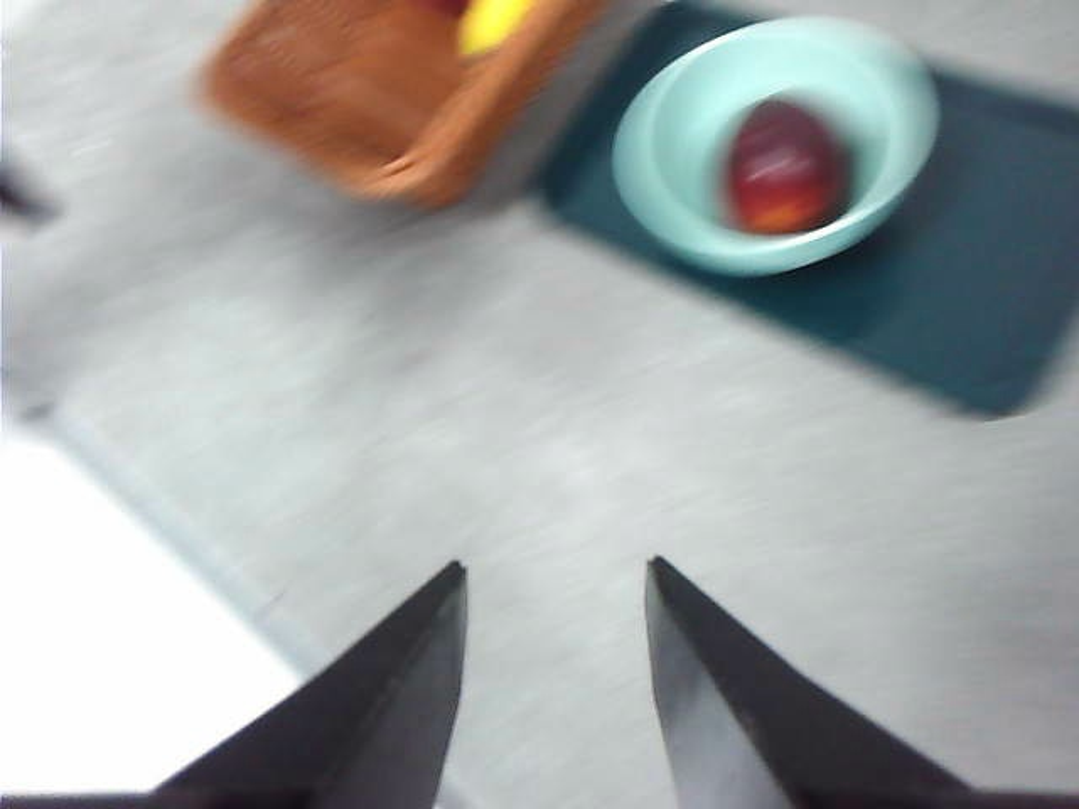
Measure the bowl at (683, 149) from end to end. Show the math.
Real size ≈ 16.0 cm
Opposite edges: (636, 216), (927, 70)
Apparent size = sqrt((927 - 636)^2 + (216 - 70)^2) = 326 px
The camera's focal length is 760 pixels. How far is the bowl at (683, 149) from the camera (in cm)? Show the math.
Distance from the camera = focal length * real size / apparent size = 760 * 16.0 / 326 = 37.3 cm
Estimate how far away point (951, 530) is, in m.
0.303
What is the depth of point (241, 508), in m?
0.406
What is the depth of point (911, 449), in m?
0.318
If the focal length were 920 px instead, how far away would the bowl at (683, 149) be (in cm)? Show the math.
Distance from the camera = focal length * real size / apparent size = 920 * 16.0 / 326 = 45.2 cm
